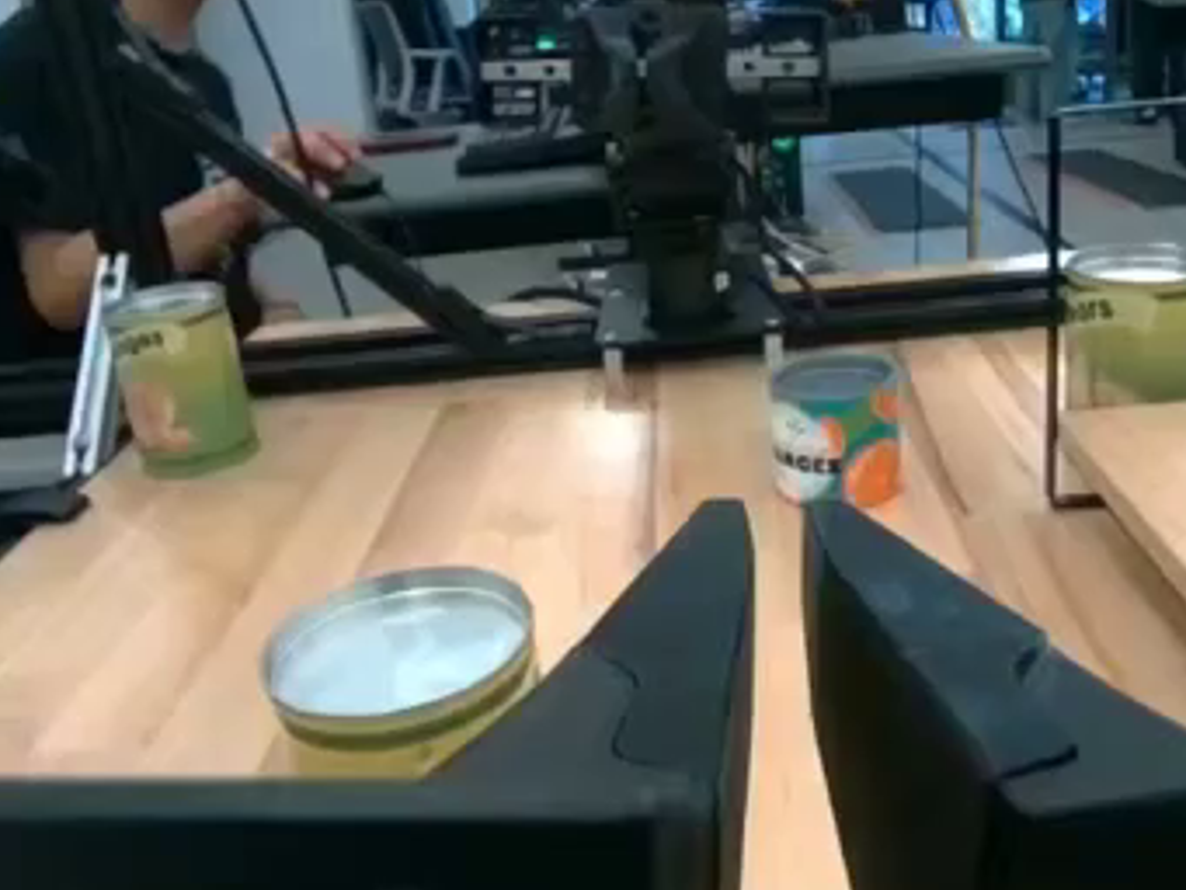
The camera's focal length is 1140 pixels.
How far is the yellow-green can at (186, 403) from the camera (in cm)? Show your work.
Actual size: about 10.8 cm
Endpoints: (162, 289), (201, 473)
Size in pixels = sqrt((201 - 162)^2 + (473 - 289)^2) = 188 px
Distance from the camera = focal length * actual size / size in pixels = 1140 * 10.8 / 188 = 65.5 cm
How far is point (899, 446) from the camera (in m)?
0.553
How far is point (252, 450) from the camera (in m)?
0.678
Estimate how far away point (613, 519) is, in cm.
55.3
